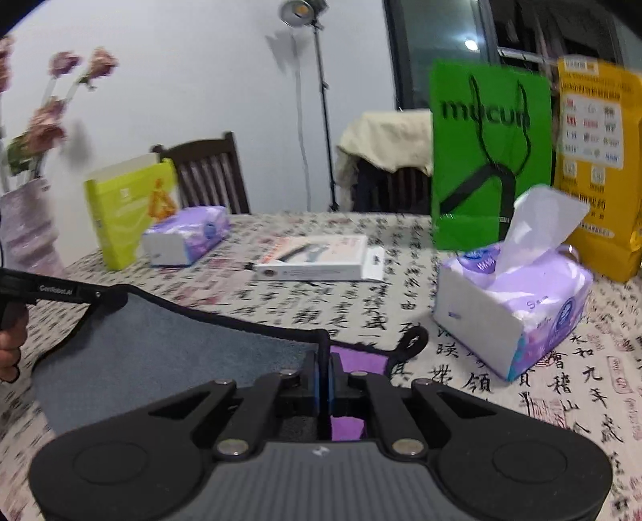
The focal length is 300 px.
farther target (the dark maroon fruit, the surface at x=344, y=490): dark maroon fruit not found
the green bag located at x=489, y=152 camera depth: 314 millimetres
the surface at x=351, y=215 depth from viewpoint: 580 millimetres
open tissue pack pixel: x=513, y=304
